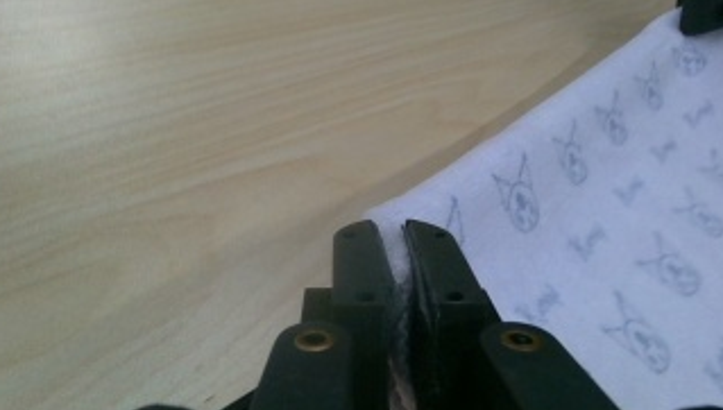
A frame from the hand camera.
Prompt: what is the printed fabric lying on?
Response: The printed fabric is lying on a wood-grain surface.

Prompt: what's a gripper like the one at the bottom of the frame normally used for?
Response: It's used to grasp and hold objects so they can be moved.

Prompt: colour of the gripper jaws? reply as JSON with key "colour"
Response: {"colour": "black"}

Prompt: What is the Euclidean distance between the cloth seen at (658, 211) and the point at (128, 331)? Give it in inches.
Response: 8.9 inches

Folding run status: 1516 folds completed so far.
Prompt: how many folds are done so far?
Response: 1516 folds

Prompt: Which of the cloth seen at (658, 211) and the point at (479, 23) is at the greater distance from the camera?
Response: the point at (479, 23)

